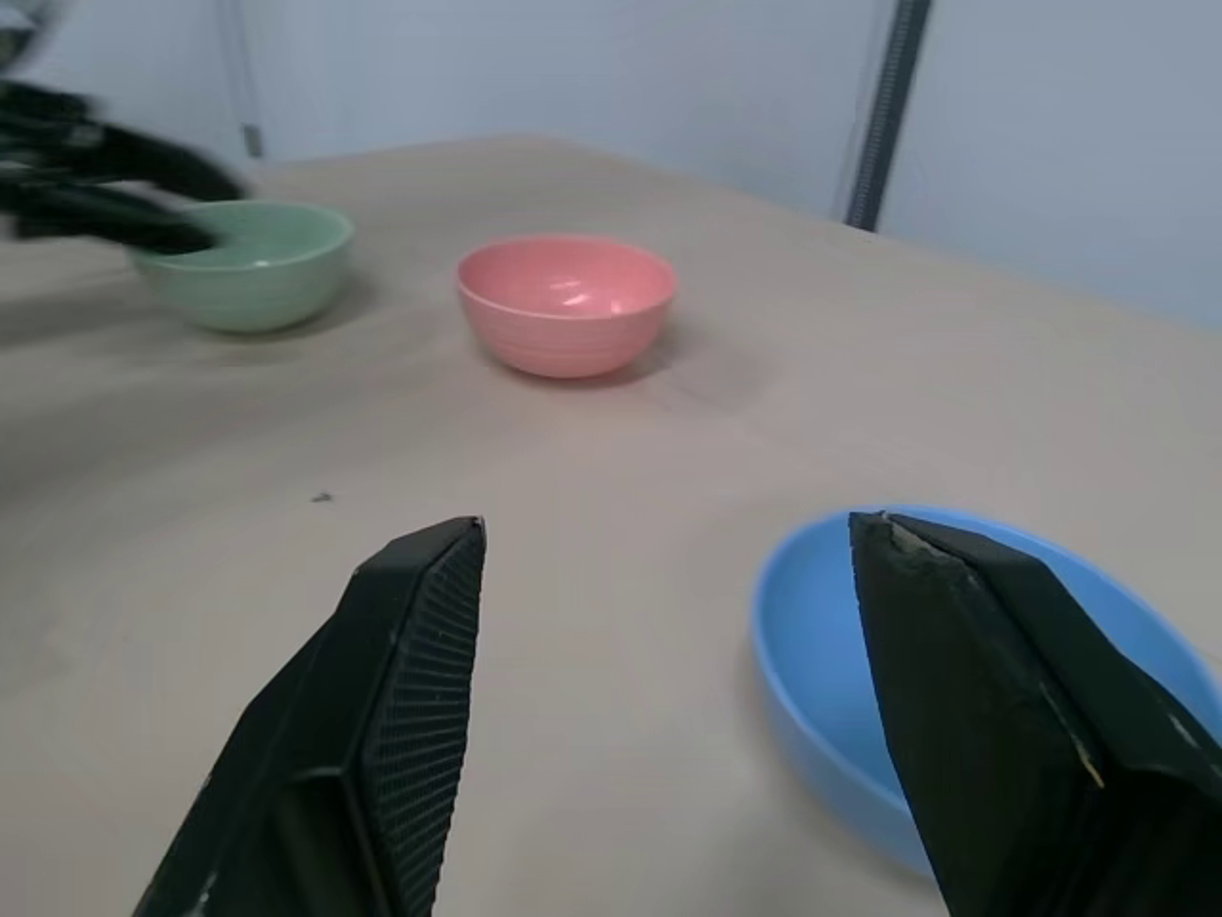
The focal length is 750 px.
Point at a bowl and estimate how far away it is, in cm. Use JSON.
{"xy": [548, 291], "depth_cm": 48.5}
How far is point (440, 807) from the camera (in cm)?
7.6
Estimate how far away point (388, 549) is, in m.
0.085
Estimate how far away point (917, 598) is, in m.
0.080
